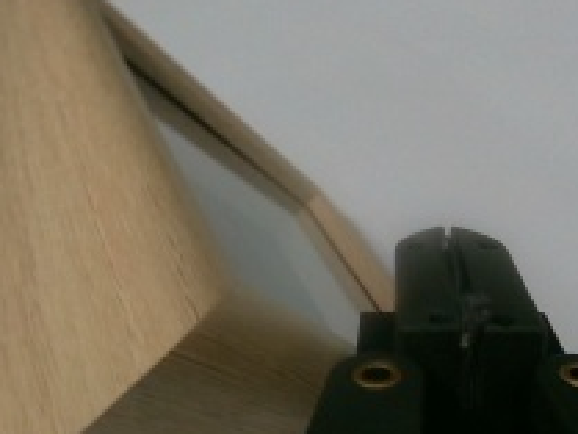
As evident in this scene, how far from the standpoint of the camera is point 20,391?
8.8 cm

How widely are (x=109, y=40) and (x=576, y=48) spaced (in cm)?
23.5

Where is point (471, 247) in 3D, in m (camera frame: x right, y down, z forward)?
(0.031, 0.005, 0.098)

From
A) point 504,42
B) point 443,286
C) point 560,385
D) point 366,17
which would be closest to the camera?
point 560,385

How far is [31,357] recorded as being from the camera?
0.08 metres

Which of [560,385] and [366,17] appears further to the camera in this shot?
[366,17]

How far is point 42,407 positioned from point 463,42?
0.26m

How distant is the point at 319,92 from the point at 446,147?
0.240ft

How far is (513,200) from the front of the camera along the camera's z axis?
0.21 meters

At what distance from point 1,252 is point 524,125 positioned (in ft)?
0.69

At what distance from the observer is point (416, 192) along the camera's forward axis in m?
0.23

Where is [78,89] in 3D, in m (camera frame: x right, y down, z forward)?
(-0.029, -0.017, 0.090)

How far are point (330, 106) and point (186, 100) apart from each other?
0.12 m

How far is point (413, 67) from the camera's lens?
0.28 meters

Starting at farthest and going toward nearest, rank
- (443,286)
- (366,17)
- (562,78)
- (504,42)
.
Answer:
(366,17), (504,42), (562,78), (443,286)

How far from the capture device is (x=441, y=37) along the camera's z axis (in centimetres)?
29.6

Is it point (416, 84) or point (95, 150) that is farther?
point (416, 84)

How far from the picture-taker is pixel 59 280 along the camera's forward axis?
3.00 inches

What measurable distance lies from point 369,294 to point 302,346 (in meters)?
0.11

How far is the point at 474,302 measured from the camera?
0.262 ft

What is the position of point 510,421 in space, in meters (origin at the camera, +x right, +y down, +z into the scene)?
(0.029, 0.027, 0.075)

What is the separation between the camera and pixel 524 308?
0.08 m

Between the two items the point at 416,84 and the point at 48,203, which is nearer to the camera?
the point at 48,203
